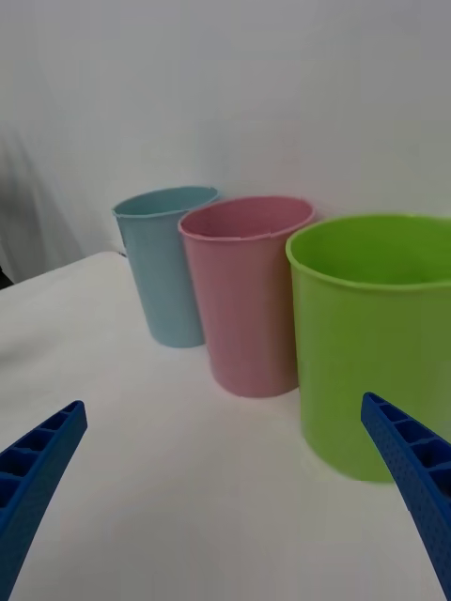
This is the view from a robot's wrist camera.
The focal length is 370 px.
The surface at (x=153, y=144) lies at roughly 26.6 inches from the camera.
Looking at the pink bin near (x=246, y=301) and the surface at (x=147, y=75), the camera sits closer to the pink bin near (x=246, y=301).
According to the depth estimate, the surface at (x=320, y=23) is 14.5 inches from the camera.
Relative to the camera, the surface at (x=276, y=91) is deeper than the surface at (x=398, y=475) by 13.1 inches.
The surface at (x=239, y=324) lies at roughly 16.7 inches from the camera.
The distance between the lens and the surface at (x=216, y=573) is 12.0 inches.
